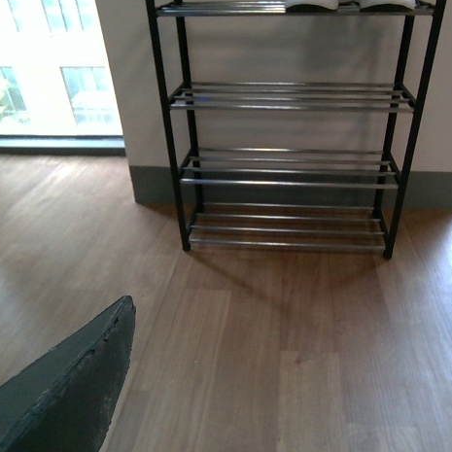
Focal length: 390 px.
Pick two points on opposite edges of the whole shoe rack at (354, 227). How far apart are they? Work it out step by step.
True span ≈ 51.5 cm
Opposite edges: (163, 121), (420, 121)
Span in the image = 420 − 163 = 257 px
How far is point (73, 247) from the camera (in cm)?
97.9
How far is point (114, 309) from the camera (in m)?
0.089
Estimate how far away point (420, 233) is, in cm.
101.0
